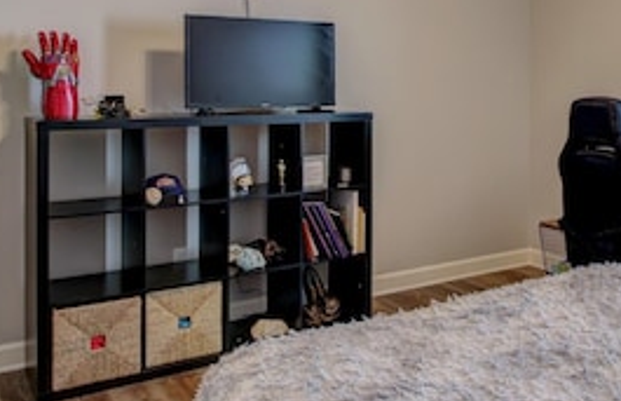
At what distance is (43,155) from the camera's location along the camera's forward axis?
9.52 feet

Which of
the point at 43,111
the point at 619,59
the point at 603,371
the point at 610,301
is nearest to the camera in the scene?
the point at 603,371

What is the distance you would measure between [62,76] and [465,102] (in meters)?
2.27

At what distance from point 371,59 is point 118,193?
4.84ft

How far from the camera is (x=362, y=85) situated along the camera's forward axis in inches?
156

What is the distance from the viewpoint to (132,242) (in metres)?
3.40

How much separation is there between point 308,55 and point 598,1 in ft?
5.85

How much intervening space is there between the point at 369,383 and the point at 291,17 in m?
2.63

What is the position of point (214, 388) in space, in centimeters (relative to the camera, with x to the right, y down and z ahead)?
(-18, 37, 161)

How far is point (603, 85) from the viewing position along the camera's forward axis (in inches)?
156

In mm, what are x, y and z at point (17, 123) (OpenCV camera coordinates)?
(-1200, -345, 3274)

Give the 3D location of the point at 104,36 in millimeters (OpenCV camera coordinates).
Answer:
(-901, -745, 3361)

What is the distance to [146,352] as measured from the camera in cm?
320

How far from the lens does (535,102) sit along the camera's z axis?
4.46m

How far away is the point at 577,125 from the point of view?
2.80 metres

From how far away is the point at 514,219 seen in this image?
456 centimetres

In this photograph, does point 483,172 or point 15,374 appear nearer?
point 15,374

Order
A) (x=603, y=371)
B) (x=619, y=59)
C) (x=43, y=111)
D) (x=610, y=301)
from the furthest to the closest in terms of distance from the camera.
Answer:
(x=619, y=59)
(x=43, y=111)
(x=610, y=301)
(x=603, y=371)

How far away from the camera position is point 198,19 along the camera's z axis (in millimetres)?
3232

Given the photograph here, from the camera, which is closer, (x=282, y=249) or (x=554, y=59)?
(x=282, y=249)

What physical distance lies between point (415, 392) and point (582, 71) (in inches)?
127

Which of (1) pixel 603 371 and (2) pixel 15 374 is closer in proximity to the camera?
(1) pixel 603 371

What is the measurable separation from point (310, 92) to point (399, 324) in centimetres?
192
